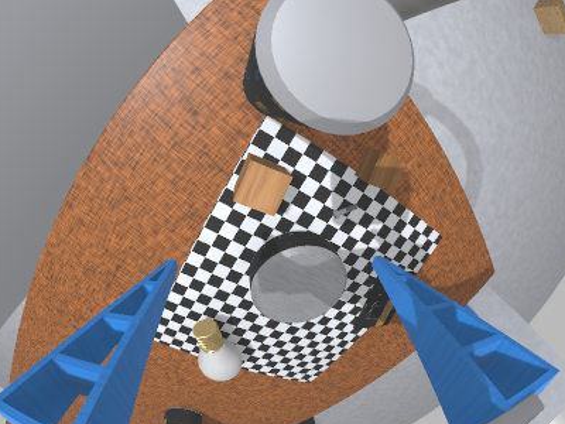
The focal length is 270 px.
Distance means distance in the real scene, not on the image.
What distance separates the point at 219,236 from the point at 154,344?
17.4 cm

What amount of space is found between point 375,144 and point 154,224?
203 mm

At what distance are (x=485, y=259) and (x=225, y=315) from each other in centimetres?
36.5

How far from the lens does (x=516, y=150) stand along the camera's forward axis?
129.7cm

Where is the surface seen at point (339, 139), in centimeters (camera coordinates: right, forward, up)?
(4.8, 21.1, 5.9)

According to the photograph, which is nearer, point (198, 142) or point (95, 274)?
point (198, 142)

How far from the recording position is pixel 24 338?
0.241 meters

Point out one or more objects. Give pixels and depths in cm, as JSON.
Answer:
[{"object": "cube", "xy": [262, 184], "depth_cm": 18.1}, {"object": "block", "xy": [380, 170], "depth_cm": 19.7}, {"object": "can", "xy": [329, 57], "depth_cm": 6.5}, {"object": "card", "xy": [376, 307], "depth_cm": 29.3}, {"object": "bolt", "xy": [343, 211], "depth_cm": 22.9}, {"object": "bulb", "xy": [216, 352], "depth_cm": 23.3}]

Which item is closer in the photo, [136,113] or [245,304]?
[136,113]

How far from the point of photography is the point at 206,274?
0.780 feet

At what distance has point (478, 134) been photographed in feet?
3.927

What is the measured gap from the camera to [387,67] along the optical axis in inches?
2.68

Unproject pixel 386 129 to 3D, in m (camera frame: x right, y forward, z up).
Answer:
(0.092, 0.214, 0.071)

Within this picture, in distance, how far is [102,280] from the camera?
22.4cm

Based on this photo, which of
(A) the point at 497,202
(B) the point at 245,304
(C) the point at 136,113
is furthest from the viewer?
(A) the point at 497,202

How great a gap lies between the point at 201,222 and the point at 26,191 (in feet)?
2.600

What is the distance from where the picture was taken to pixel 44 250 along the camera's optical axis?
200mm

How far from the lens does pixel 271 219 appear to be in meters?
0.227
